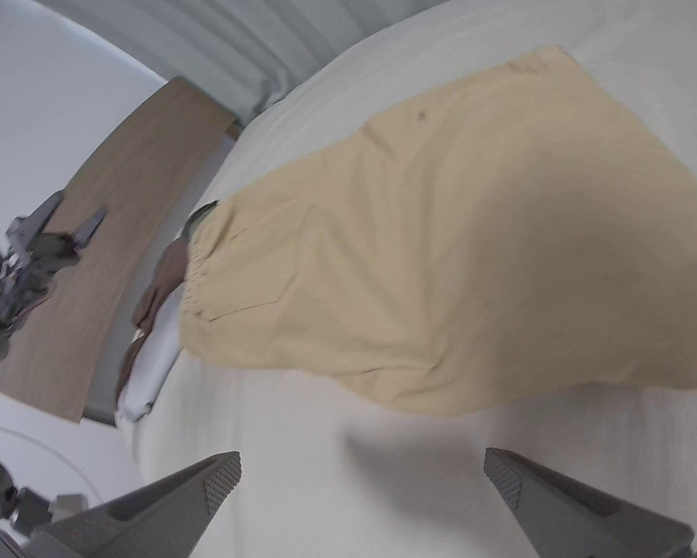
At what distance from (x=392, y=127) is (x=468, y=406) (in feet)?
0.749

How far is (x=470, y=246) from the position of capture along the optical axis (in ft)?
0.461

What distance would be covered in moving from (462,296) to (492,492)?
3.73 inches

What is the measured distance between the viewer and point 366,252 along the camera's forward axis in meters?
0.190

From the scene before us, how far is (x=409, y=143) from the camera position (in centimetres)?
21.1

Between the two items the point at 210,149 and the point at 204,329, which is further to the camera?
the point at 210,149

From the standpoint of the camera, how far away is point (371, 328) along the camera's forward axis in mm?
161

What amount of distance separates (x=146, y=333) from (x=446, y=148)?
57.4 centimetres

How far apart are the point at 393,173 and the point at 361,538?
0.246m

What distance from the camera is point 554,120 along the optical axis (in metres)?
0.144

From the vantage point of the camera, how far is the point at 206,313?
0.880 feet

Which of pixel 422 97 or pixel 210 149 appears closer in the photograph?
pixel 422 97

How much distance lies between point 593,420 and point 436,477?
0.071 meters

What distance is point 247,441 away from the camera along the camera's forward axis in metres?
0.184

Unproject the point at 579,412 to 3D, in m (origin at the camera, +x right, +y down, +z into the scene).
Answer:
(0.091, 0.048, 0.073)

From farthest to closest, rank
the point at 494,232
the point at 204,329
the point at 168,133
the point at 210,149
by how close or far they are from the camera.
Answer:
1. the point at 210,149
2. the point at 168,133
3. the point at 204,329
4. the point at 494,232

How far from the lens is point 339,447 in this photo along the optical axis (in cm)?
13.4

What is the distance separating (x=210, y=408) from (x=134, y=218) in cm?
96.5

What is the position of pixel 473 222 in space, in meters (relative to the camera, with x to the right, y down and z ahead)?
(0.070, -0.033, 0.142)

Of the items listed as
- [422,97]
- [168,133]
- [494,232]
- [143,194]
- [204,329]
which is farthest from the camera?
[168,133]

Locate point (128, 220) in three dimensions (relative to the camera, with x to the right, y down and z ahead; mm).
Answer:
(-809, -244, 830)

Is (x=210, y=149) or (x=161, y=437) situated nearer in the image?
(x=161, y=437)

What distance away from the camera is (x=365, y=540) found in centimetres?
9.5
